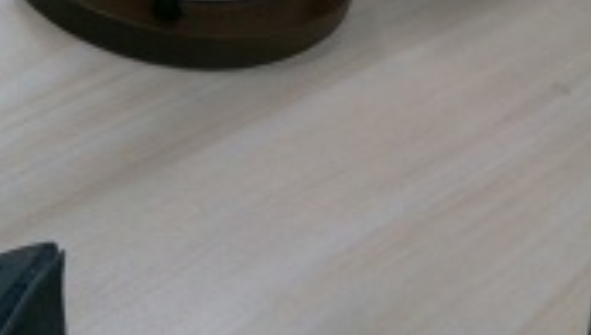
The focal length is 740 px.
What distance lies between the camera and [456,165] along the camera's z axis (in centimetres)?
20.0

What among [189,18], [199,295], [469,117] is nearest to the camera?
[199,295]

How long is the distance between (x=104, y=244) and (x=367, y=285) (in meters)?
0.058

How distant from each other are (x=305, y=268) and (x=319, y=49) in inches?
3.15

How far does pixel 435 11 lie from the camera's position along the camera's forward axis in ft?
0.820

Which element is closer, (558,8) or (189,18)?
(189,18)

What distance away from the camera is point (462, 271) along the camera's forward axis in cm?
17.4

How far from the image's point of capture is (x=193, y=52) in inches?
7.68

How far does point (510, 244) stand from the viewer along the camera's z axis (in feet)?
0.606

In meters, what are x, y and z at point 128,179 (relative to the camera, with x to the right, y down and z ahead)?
(-0.038, 0.003, 0.168)

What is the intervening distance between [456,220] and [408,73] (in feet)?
0.183

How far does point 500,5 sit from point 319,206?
0.126 metres

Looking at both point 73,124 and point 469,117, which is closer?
point 73,124

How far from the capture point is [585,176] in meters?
0.211

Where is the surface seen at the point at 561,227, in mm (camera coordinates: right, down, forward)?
(69, 16, 194)

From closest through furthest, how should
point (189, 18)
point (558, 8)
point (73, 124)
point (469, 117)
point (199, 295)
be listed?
point (199, 295) → point (73, 124) → point (189, 18) → point (469, 117) → point (558, 8)

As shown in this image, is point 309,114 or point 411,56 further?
point 411,56

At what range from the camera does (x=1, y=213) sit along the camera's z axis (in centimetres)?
15.2

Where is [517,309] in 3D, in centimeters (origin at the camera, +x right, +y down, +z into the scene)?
(5.1, 3.3, 17.0)

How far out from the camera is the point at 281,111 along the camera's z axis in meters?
0.197

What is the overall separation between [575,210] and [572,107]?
45 mm

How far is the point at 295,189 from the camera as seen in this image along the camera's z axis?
179 mm
